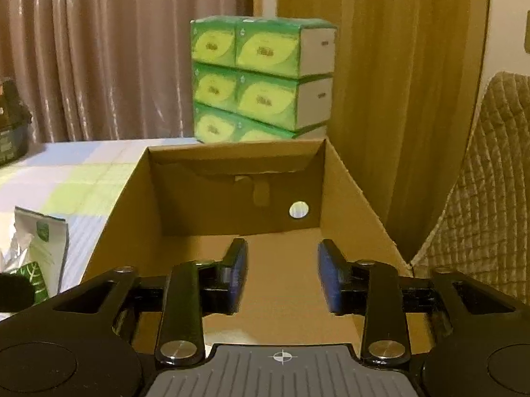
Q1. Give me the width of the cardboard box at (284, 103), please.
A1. About 7.5 cm

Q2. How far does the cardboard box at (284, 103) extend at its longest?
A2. About 15.5 cm

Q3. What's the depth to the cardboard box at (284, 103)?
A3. About 52.6 cm

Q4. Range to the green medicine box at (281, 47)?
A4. About 49.7 cm

